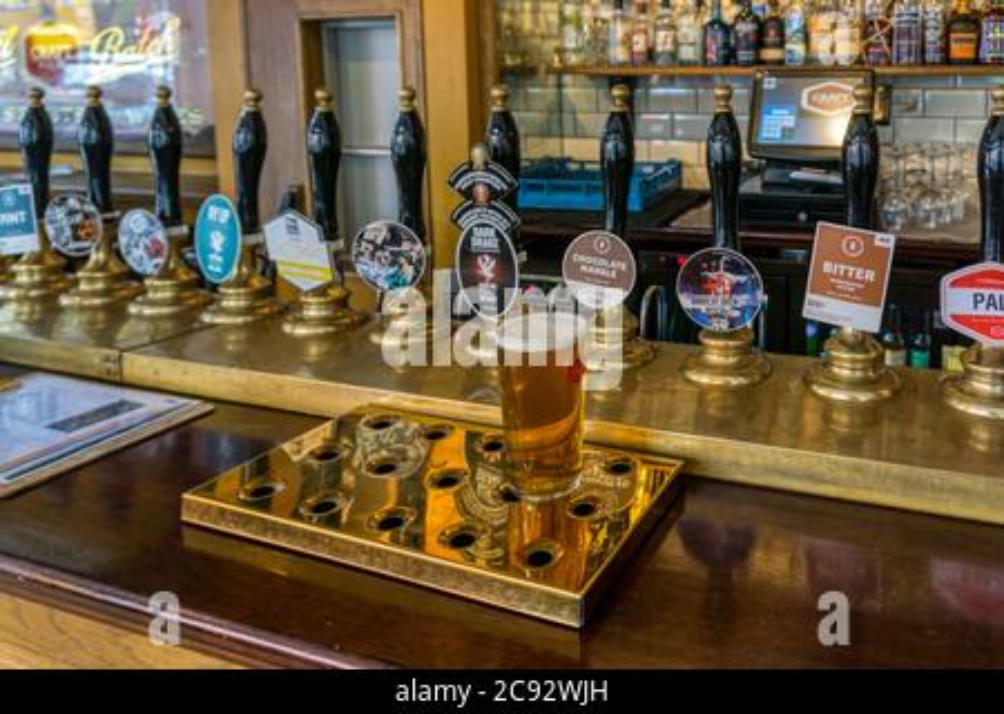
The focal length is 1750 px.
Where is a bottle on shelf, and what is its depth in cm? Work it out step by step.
Location: (893, 338)
Edges: (891, 306), (895, 364)
Span in pixels = sqrt((895 - 891)^2 + (364 - 306)^2) = 58 px
True span ≈ 10.5 cm
Distance from the camera = focal length * true span / span in pixels = 1750 * 10.5 / 58 = 316.8 cm
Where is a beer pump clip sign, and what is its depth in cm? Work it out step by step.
Location: (848, 277)
Edges: (842, 326), (855, 228)
Span in pixels = sqrt((855 - 842)^2 + (326 - 228)^2) = 99 px
True span ≈ 9.1 cm
Distance from the camera = focal length * true span / span in pixels = 1750 * 9.1 / 99 = 160.9 cm
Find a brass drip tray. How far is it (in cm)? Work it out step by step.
Location: (440, 512)
Edges: (186, 494), (645, 534)
Span in pixels = sqrt((645 - 186)^2 + (534 - 494)^2) = 461 px
True span ≈ 39.0 cm
Distance from the camera = focal length * true span / span in pixels = 1750 * 39.0 / 461 = 148.0 cm
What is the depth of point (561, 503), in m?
1.483
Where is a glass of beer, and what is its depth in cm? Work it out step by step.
Location: (543, 402)
Edges: (541, 313), (543, 496)
Span in pixels = sqrt((543 - 541)^2 + (496 - 313)^2) = 183 px
True span ≈ 15.6 cm
Distance from the camera = focal length * true span / span in pixels = 1750 * 15.6 / 183 = 149.2 cm
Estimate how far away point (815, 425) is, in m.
1.580
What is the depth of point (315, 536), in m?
1.448
